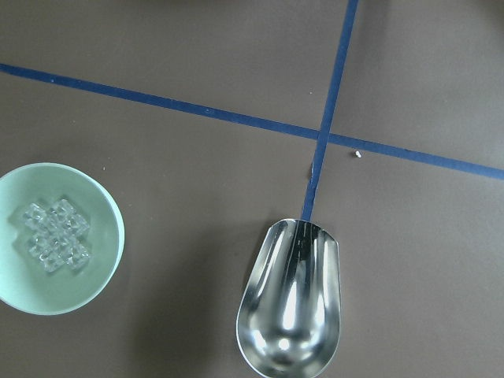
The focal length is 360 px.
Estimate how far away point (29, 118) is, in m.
0.38
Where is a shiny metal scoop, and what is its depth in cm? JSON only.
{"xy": [287, 320], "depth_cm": 34.8}
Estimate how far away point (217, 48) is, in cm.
37.6
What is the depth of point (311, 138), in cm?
37.5
